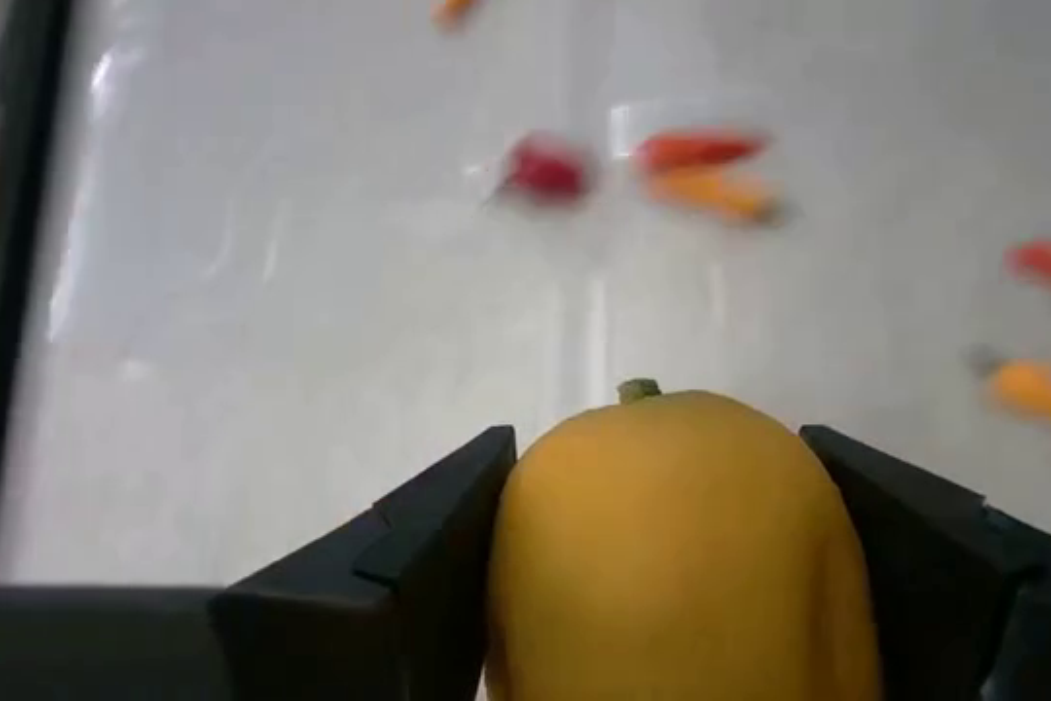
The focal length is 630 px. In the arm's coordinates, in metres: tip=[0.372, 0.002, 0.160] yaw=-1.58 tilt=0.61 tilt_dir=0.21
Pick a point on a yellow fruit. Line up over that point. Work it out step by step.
Yellow fruit: at (682, 536)
Spot straight below the gripper: (661, 467)
Gap right in the image ≈ 0.005 m
Gap up in the image ≈ -0.011 m
Image right, in the arm's axes = (cos(yaw), sin(yaw)) = (cos(-1.58), sin(-1.58)) = (-0.009, -1.000)
Image up, in the arm's axes = (-sin(yaw), cos(yaw)) = (1.000, -0.009)
Move = gap right × image right + gap up × image up = 0.005 × (-0.009, -1.000) + (-0.011) × (1.000, -0.009) = (-0.011, -0.005) m
Goal = tip + move = (0.372, 0.002) + (-0.011, -0.005) = (0.361, -0.003) m
Length of the move = √((-0.011)² + (-0.005)²) = 0.012 m
Lined up before moving (within 0.02 m)? 0.012 < 0.02, so yes
